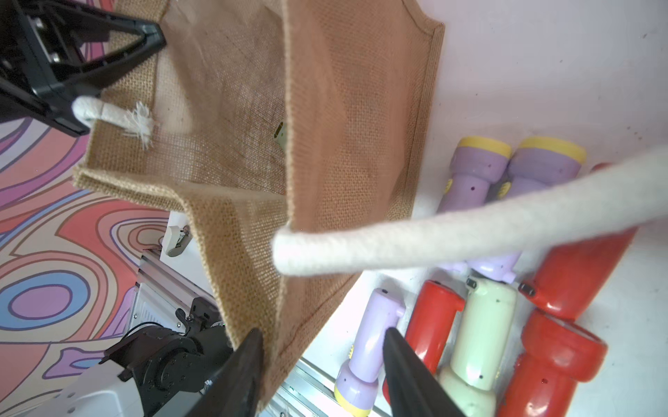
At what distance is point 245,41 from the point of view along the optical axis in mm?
243

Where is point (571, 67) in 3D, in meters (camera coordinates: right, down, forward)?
(0.243, -0.129, 0.229)

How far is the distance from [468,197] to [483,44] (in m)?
0.177

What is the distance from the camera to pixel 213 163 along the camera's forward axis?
22.4 centimetres

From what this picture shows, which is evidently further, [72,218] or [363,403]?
[72,218]

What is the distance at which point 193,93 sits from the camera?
0.209m

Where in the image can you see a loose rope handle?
(470,231)

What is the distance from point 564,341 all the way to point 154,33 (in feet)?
1.282

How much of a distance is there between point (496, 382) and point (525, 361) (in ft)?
0.142

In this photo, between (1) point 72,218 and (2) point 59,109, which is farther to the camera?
(1) point 72,218

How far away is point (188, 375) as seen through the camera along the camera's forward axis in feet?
0.939

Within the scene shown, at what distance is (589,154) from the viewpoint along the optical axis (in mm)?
216

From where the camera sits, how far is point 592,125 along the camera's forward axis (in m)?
0.217

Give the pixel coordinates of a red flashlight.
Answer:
(578,270)

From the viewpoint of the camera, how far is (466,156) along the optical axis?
22.5 cm

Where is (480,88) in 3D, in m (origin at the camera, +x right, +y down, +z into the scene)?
(0.176, -0.126, 0.263)

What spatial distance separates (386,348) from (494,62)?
31.1cm

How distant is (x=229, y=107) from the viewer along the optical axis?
24.2 cm

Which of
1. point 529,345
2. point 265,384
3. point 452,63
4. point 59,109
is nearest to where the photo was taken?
point 265,384

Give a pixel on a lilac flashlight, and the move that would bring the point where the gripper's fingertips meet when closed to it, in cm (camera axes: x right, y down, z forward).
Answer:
[373, 332], offset (5.3, 7.6, 15.9)
